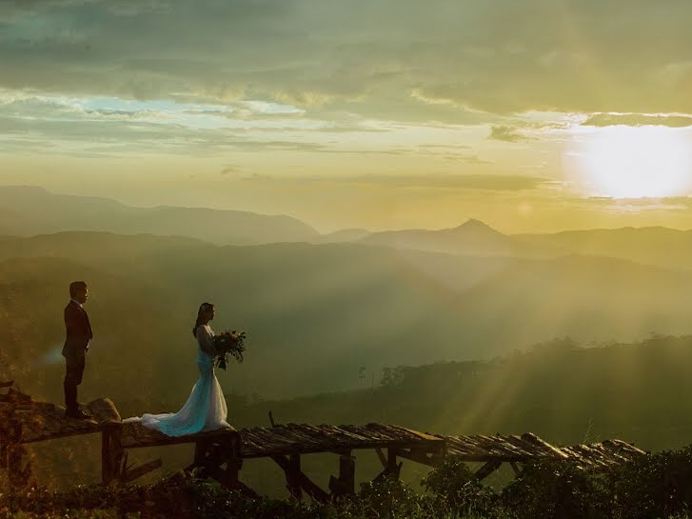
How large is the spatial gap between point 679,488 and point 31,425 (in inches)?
406

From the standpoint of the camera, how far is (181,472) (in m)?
10.6

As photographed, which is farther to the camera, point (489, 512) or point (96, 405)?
point (96, 405)

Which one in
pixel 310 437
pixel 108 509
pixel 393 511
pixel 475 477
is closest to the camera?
pixel 108 509

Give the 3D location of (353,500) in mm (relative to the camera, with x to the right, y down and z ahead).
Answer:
(128, 4049, 12144)

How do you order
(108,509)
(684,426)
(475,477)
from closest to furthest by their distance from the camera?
1. (108,509)
2. (475,477)
3. (684,426)

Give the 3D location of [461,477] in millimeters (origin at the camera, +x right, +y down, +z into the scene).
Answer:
(1979, 3747, 12406)

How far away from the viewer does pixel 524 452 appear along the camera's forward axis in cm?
1717

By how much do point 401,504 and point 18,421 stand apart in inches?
241

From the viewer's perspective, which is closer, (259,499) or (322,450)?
(259,499)

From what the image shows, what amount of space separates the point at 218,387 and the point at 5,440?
357 centimetres

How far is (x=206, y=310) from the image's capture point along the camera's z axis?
12.6 meters

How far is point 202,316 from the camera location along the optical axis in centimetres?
1264

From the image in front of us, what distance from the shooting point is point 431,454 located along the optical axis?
17503 mm

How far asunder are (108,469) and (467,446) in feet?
28.2

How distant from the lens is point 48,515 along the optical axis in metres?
8.13

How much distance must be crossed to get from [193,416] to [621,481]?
7.38 metres

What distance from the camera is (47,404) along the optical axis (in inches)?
471

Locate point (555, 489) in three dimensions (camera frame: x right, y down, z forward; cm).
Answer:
(316, 347, 1089)

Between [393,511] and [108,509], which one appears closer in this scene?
[108,509]

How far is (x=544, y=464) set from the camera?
450 inches

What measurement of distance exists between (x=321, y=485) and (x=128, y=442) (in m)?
65.9

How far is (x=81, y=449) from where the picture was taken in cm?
7181
